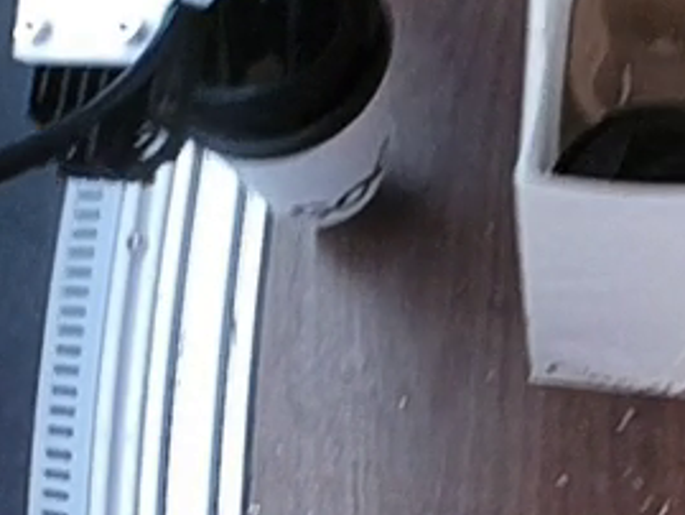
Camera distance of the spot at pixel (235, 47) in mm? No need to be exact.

around 297 mm

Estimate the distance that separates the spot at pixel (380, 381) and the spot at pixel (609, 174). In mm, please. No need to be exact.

around 174 mm

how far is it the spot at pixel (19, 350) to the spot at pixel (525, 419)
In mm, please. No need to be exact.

around 283 mm

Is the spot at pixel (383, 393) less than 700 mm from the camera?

yes

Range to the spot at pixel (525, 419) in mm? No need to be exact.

around 399 mm

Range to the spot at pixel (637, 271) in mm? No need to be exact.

around 197 mm

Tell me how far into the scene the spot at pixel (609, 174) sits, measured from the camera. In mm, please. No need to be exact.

around 292 mm

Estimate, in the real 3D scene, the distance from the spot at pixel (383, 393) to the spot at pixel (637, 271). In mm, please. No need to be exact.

around 236 mm

